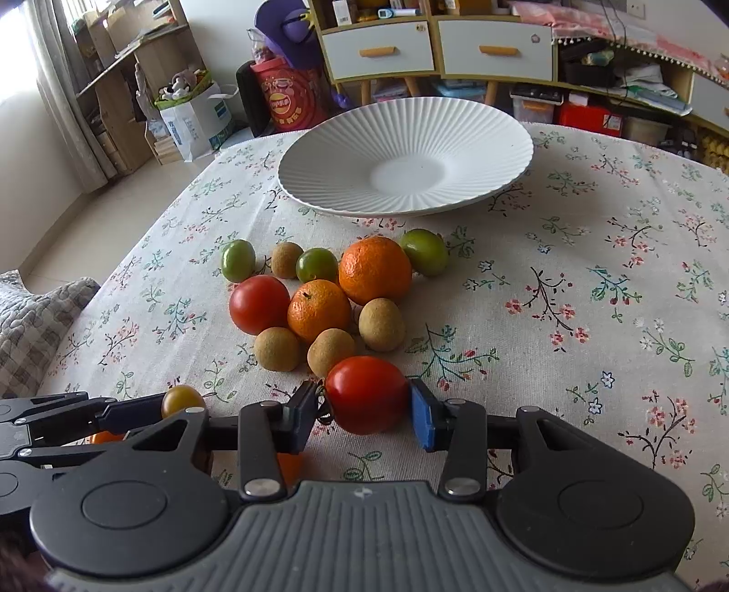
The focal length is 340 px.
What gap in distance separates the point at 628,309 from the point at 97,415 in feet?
1.027

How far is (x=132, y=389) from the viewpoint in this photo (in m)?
0.204

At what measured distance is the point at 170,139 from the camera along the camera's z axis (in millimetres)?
1338

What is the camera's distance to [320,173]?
268 mm

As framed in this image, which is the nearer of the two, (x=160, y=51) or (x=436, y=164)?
(x=436, y=164)

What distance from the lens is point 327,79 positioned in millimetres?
1185

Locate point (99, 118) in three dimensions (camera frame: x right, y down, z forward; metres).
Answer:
(-1.563, -1.139, 1.313)

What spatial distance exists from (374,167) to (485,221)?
118mm

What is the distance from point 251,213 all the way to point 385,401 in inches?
9.30

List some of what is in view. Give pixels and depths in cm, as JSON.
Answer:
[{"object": "white ribbed plate", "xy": [478, 136], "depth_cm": 25.9}, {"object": "red tomato", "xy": [366, 393], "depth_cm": 14.0}]

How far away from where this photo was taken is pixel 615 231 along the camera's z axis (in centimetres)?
19.7

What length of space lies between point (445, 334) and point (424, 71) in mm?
1066

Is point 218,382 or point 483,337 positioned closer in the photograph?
point 483,337

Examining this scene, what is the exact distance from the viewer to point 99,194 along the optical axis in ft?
5.276

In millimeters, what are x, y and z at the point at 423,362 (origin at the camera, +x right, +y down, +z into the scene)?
(32, 27, 172)

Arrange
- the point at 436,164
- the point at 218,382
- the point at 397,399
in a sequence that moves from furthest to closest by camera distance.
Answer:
the point at 436,164
the point at 218,382
the point at 397,399

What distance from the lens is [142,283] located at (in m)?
0.283

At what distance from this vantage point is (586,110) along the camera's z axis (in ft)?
2.552
